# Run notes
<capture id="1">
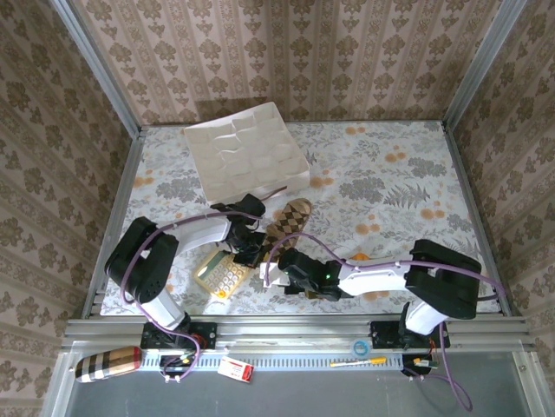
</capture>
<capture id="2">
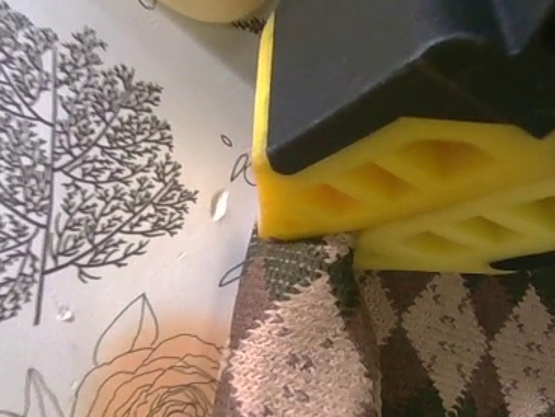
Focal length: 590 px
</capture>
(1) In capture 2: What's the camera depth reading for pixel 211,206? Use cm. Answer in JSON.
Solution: {"value_cm": 12.7}
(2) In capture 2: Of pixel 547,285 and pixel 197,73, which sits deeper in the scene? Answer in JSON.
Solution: {"value": "pixel 547,285"}
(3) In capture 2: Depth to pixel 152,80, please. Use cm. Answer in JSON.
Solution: {"value_cm": 12.6}
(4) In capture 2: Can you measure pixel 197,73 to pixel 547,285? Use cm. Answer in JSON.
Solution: {"value_cm": 10.3}
